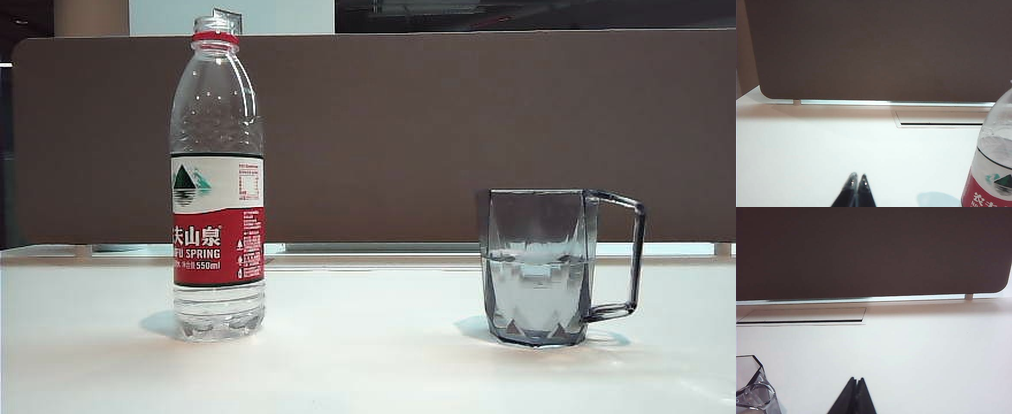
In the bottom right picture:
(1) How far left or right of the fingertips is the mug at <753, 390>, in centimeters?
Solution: 11.9 centimeters left
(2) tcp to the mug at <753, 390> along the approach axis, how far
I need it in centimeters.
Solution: 6.4 centimeters
